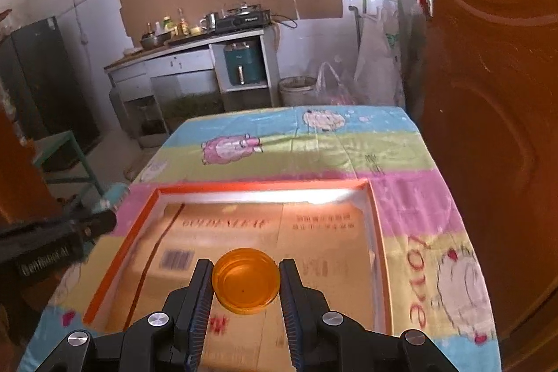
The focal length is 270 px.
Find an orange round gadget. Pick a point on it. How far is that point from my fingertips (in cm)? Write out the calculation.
Where the fingertips would meet: at (250, 271), depth ≈ 12.9 cm
Orange round gadget: at (247, 277), depth ≈ 11.6 cm
Ahead = object depth - fingertip depth = 11.6 - 12.9 = -1.3 cm
Right of the fingertips ≈ -0.2 cm
Down from the fingertips ≈ -0.1 cm
Straight-line distance = √(ahead² + right² + down²) = √((-1.3)² + (-0.2)² + (-0.1)²) = 1.3 cm
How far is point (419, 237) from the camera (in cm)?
27.4
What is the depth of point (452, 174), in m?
0.693
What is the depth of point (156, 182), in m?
0.471
